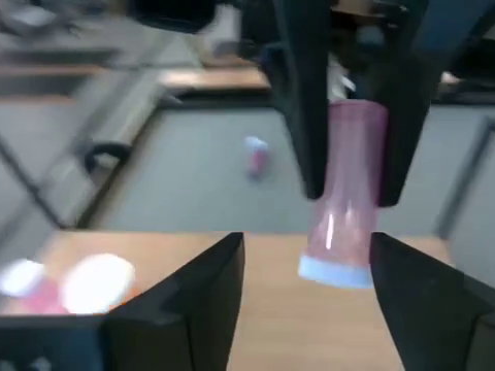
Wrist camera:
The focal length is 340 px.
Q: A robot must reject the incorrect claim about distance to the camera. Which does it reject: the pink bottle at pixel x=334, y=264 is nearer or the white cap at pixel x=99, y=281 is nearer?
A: The white cap is nearer.
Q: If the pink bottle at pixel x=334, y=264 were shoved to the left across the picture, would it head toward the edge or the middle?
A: The middle.
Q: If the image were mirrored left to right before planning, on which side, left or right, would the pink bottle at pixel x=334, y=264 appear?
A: Left.
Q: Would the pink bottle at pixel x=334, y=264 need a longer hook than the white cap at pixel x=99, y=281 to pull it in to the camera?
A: No.
